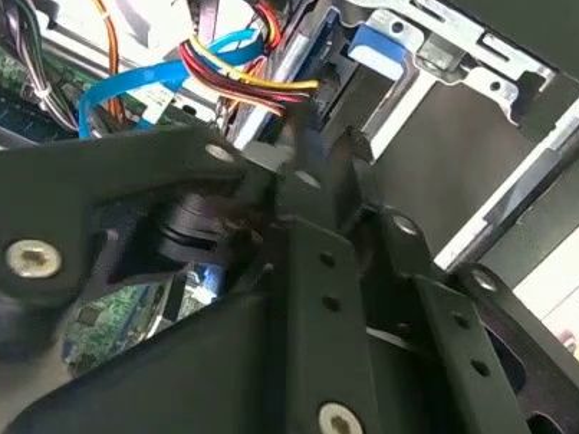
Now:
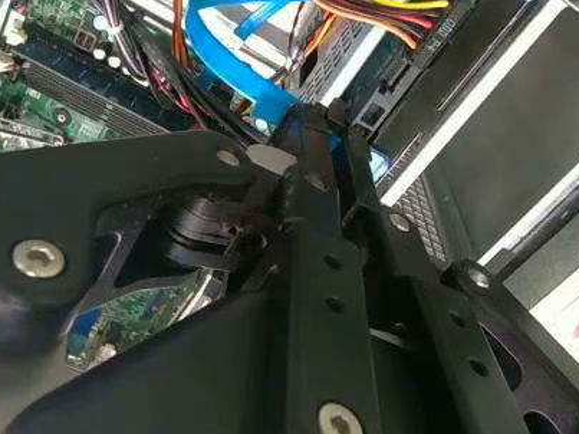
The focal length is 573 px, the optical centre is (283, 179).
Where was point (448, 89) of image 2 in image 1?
hidden
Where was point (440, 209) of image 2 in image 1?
hidden
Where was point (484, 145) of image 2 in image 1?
[414, 188]
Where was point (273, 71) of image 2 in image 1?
[217, 114]
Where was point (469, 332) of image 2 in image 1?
on the gripper
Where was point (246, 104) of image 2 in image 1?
hidden
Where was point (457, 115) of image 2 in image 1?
hidden
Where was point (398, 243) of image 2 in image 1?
on the gripper
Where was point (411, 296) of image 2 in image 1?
on the gripper
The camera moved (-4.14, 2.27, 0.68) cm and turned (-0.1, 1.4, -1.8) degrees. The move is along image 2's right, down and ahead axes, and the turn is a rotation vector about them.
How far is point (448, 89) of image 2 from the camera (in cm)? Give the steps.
In image 1: hidden, so can't triangulate
Depth by eye ≈ 18.9 cm
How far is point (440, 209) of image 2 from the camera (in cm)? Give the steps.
In image 1: hidden, so can't triangulate
Depth by eye ≈ 28.9 cm
